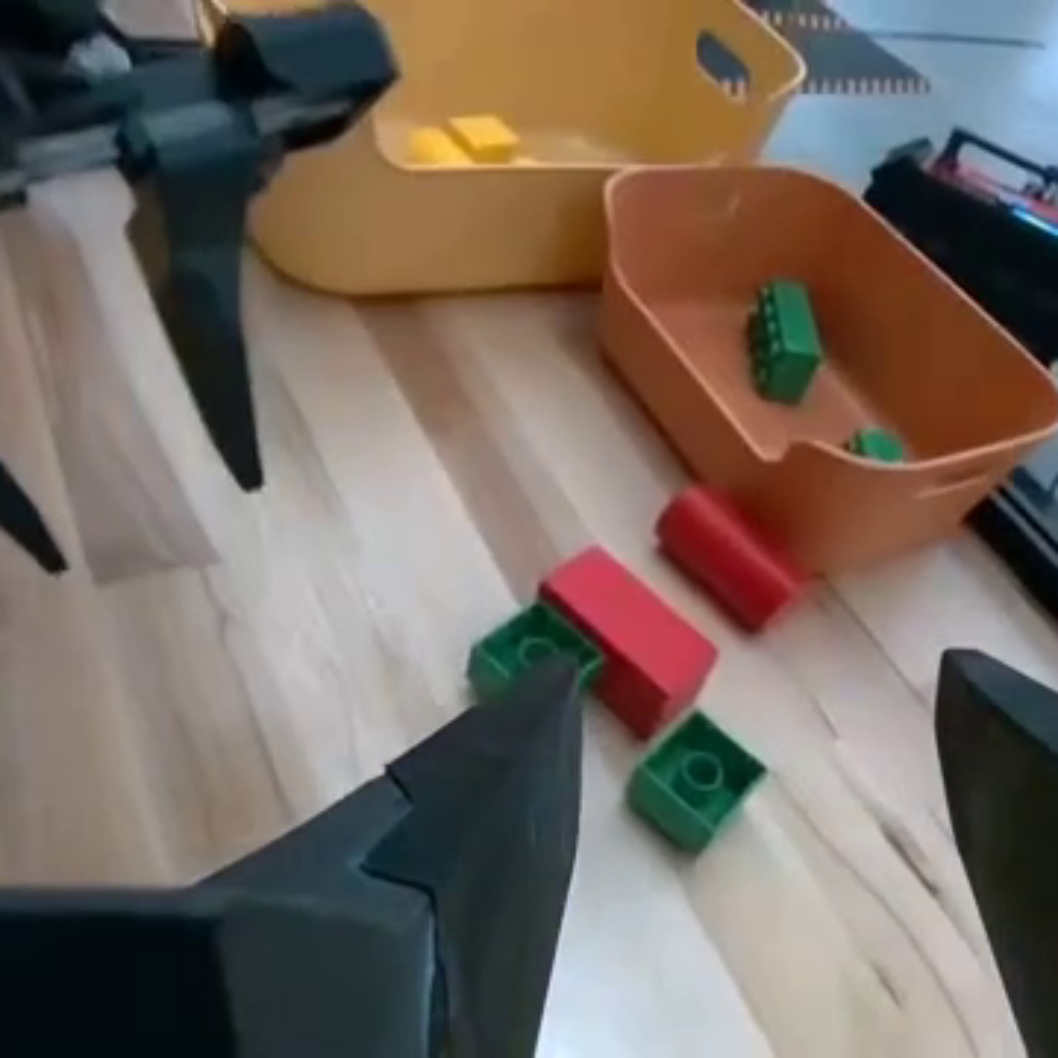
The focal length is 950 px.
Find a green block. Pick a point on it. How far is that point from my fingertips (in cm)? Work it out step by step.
Where the fingertips would meet: at (760, 695), depth ≈ 10.9 cm
Green block: at (697, 774), depth ≈ 31.0 cm
Forward = object depth - fingertip depth = 31.0 - 10.9 = 20.1 cm
Right of the fingertips ≈ -0.1 cm
Down from the fingertips ≈ 6.0 cm
Total distance = √(forward² + right² + down²) = √(20.1² + (-0.1)² + 6.0²) = 21.0 cm
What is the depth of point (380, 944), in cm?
5.6
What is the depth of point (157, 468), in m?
0.352
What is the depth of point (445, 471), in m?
0.391
